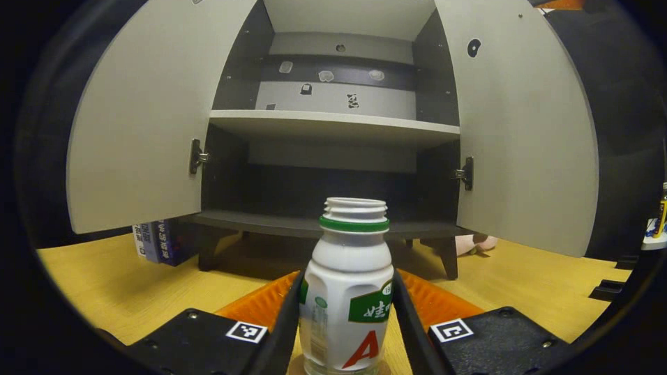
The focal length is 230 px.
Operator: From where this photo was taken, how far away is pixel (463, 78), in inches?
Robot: 12.7in
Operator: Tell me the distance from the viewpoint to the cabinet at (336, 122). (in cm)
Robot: 36.1cm
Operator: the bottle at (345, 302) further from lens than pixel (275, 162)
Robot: No
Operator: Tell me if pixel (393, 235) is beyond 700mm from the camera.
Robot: No
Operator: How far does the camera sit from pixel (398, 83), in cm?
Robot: 60.9cm
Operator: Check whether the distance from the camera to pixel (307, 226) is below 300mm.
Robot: No
